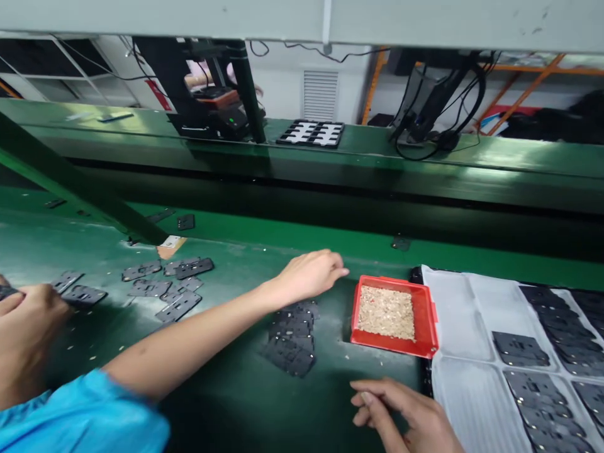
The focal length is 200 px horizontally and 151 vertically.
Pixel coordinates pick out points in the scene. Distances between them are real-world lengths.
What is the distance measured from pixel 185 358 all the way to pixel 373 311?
0.964ft

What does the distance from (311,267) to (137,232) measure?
443 millimetres

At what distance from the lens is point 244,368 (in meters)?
0.305

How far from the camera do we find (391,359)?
30.5 centimetres

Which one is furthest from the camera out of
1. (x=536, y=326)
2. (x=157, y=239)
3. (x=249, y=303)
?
(x=157, y=239)

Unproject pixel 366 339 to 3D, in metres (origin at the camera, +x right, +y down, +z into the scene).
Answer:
(0.110, 0.250, 0.316)

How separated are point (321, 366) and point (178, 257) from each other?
405 mm

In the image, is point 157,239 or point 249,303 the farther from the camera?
point 157,239

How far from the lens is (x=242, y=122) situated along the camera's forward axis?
89.3 centimetres

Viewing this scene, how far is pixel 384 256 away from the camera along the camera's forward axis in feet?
1.477

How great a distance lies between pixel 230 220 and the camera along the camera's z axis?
0.555 m

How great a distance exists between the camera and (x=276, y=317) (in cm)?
35.5

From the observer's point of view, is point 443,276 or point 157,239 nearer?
point 443,276

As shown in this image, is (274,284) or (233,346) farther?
(233,346)

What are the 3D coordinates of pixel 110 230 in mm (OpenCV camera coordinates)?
(-497, 14, 546)

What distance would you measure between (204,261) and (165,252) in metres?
0.111

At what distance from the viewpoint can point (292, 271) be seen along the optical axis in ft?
0.920

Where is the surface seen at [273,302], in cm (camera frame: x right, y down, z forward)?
(-3.5, 12.7, 24.9)

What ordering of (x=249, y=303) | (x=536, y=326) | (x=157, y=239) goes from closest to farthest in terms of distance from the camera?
(x=249, y=303) < (x=536, y=326) < (x=157, y=239)

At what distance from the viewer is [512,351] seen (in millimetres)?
289

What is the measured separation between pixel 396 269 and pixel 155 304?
0.494m

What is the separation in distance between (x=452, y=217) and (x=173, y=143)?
1.253m

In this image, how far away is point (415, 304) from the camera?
1.150ft
